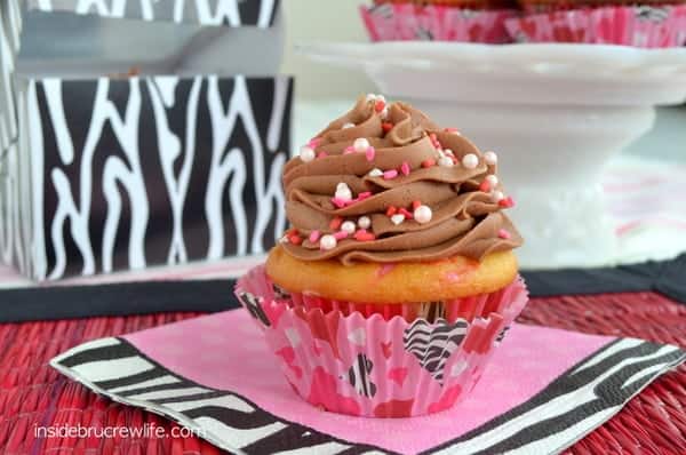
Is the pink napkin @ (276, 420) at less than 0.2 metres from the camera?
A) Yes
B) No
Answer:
B
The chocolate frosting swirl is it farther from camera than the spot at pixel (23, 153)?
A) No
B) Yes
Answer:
A
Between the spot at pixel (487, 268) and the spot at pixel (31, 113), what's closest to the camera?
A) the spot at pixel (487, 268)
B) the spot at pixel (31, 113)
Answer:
A
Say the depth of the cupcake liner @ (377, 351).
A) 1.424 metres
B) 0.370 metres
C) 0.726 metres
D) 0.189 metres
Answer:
B
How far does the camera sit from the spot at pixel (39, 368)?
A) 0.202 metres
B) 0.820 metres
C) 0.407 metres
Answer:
C
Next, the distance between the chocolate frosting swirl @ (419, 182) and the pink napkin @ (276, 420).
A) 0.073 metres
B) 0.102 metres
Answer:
A
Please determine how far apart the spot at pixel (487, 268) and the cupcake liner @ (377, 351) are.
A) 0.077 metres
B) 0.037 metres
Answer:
B
